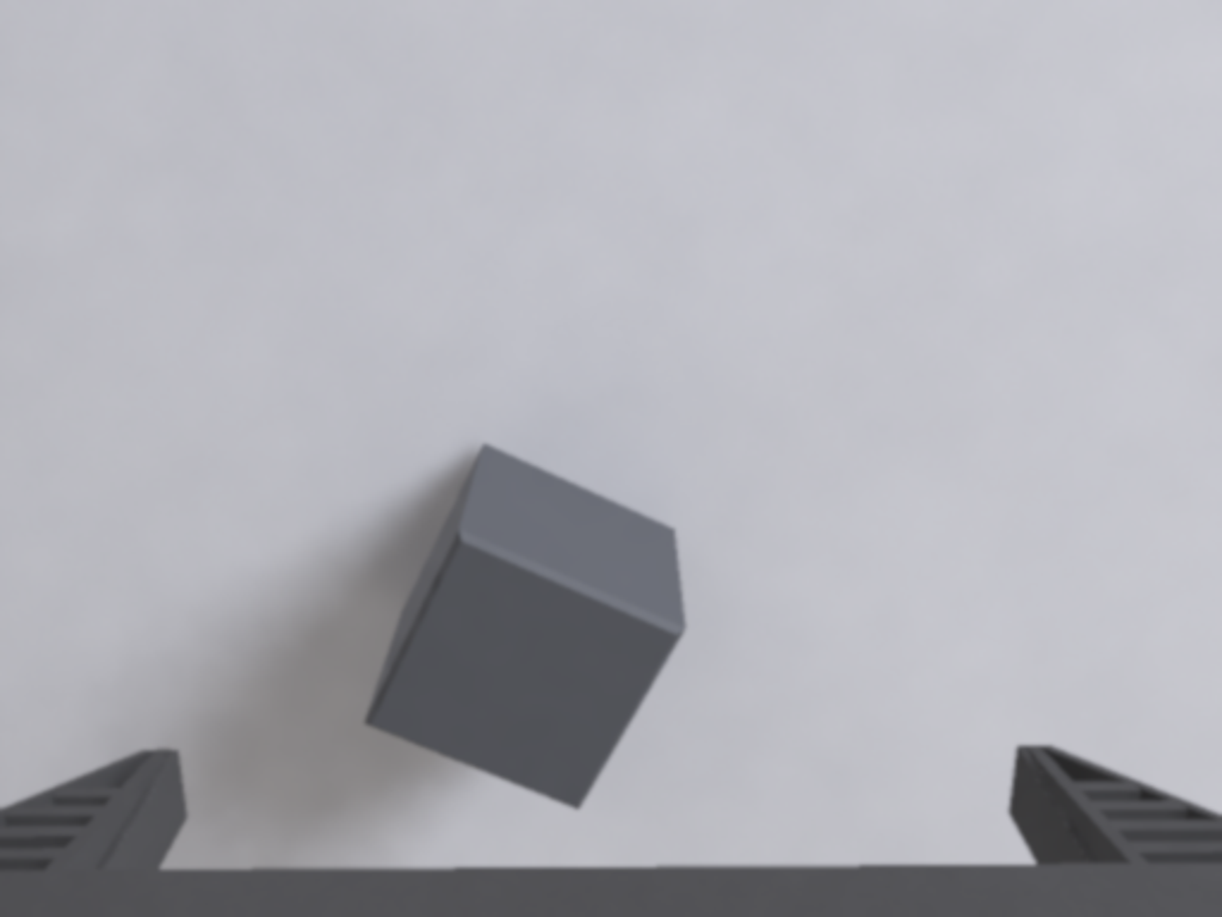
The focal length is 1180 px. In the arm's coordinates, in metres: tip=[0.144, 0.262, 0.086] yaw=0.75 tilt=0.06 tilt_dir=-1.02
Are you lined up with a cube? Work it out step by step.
Cube: pixel (533, 629)
Spot straight below the gripper: (601, 643)
Error right in the picture ≈ -0.010 m
Error up in the picture ≈ 0.002 m
Picture right, in the arm's axes = (cos(yaw), sin(yaw)) = (cos(0.75), sin(0.75)) = (0.732, 0.682)
Picture up, in the arm's axes = (-sin(yaw), cos(yaw)) = (-0.682, 0.732)
Move = error right · picture right + error up · picture up = -0.010 · (0.732, 0.682) + 0.002 · (-0.682, 0.732) = (-0.009, -0.005) m
Goal = tip + move = (0.144, 0.262) + (-0.009, -0.005) = (0.135, 0.257) m
Distance to move = √((-0.009)² + (-0.005)²) = 0.010 m
Lined up (within 0.02 m)? 0.010 < 0.02, so yes
